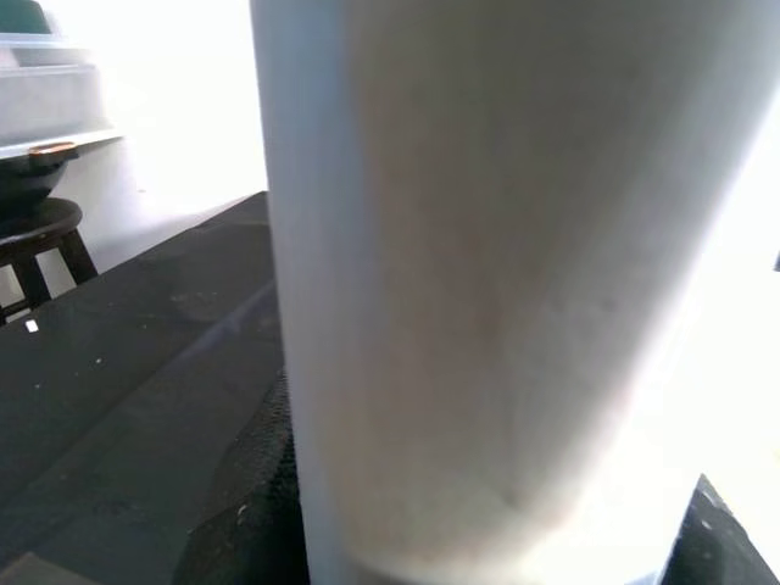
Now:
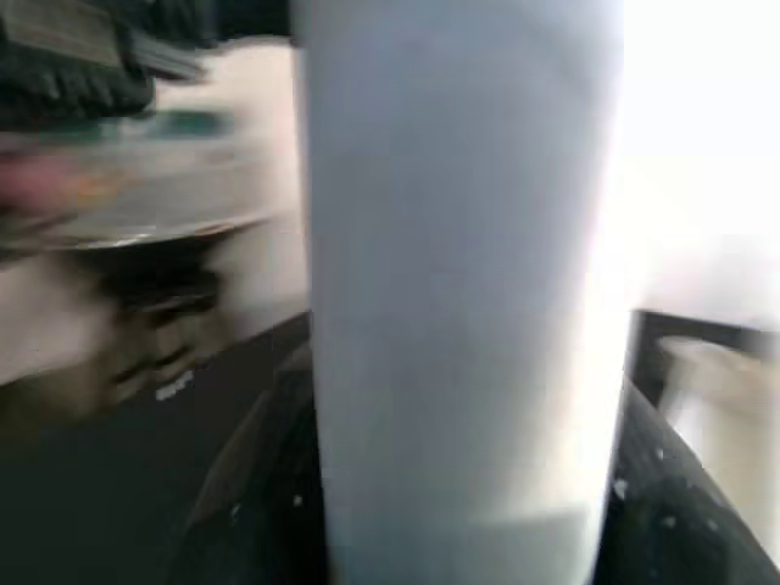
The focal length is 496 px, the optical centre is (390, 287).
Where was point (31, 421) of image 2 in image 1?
out of view
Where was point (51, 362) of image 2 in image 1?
out of view
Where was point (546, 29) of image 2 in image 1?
out of view
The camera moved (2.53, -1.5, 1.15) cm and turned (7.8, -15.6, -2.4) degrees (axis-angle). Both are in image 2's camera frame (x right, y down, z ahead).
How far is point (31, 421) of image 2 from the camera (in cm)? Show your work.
Match in image 1: out of view, so can't triangulate
Estimated depth ≈ 80.9 cm
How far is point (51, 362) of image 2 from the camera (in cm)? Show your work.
Match in image 1: out of view, so can't triangulate
Estimated depth ≈ 79.3 cm
